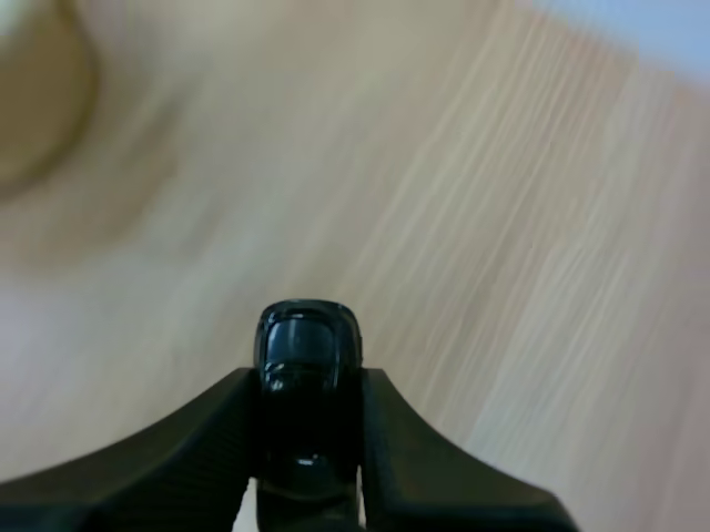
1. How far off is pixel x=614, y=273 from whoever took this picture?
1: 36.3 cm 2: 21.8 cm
2
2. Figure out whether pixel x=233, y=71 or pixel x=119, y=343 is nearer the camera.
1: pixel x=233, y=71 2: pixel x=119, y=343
2
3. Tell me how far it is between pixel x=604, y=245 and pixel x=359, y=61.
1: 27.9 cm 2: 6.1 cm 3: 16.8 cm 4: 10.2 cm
3
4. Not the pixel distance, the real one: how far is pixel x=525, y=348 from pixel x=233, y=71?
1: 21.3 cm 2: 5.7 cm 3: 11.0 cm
1
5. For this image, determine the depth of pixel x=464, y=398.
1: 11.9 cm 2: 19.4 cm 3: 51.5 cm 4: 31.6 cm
2
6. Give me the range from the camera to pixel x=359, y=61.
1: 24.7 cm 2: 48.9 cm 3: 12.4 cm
1
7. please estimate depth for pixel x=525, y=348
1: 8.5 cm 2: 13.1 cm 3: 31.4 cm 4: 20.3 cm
4
